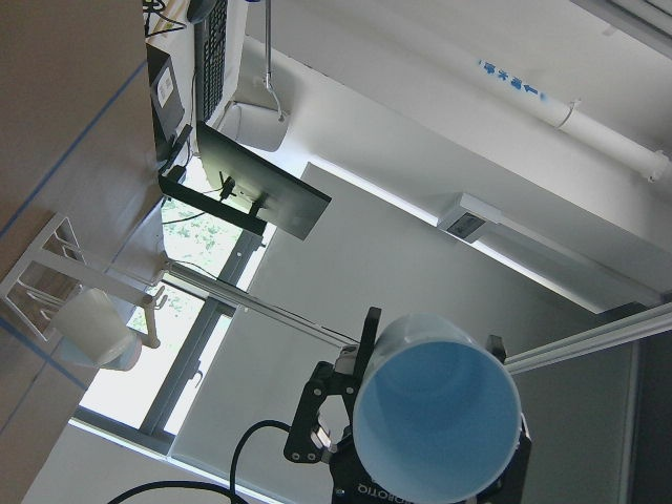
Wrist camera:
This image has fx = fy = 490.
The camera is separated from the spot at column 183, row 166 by 1.5 meters.
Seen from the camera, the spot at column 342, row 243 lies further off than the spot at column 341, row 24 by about 0.4 meters.
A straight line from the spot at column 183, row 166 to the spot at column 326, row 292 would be 1.4 meters long.
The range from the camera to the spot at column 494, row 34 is 2.6 meters.
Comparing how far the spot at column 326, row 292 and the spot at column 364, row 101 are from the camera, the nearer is the spot at column 364, row 101.
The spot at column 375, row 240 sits 2.8 meters from the camera.
